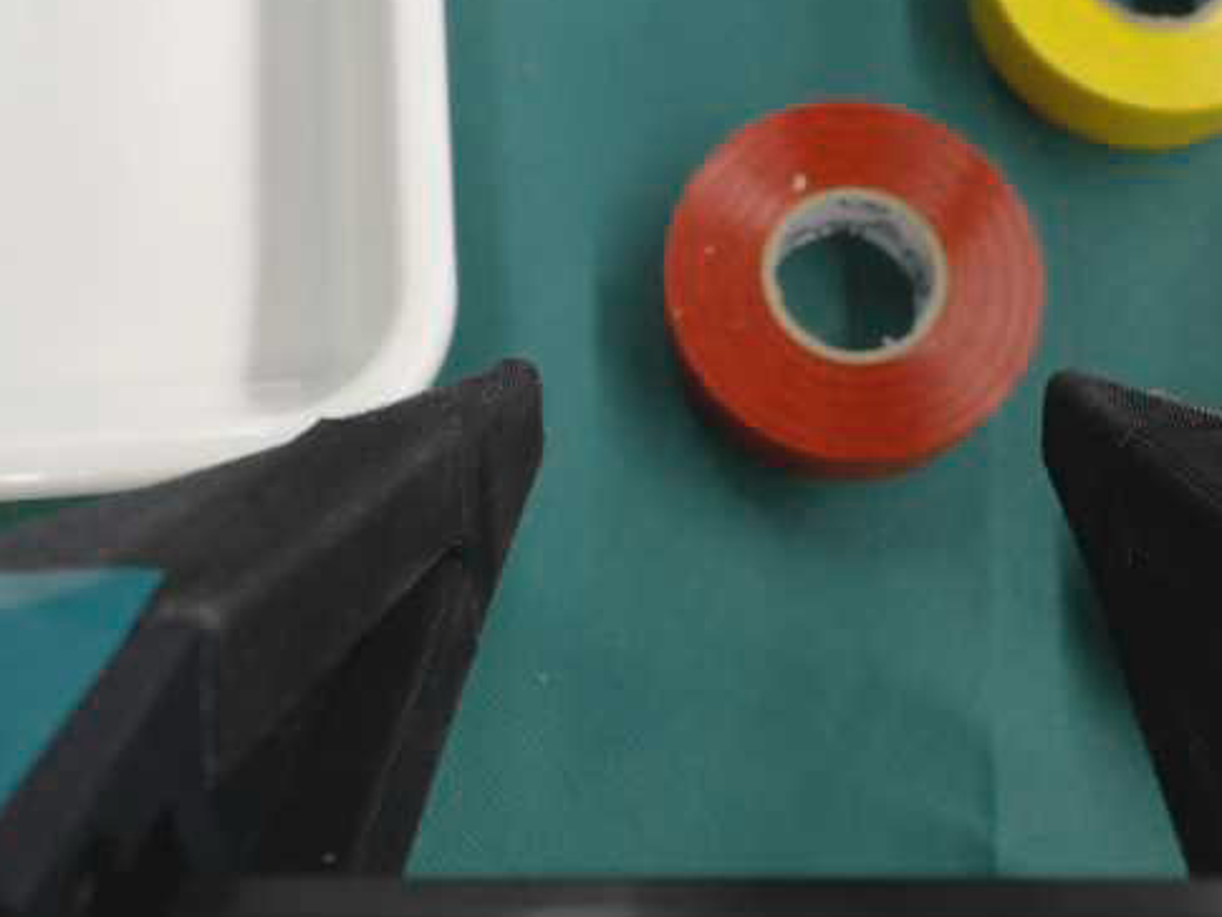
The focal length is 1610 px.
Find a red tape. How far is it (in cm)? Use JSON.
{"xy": [882, 175], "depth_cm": 31.7}
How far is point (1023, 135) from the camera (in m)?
0.345
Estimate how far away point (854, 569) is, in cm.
31.0
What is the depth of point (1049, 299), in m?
0.333
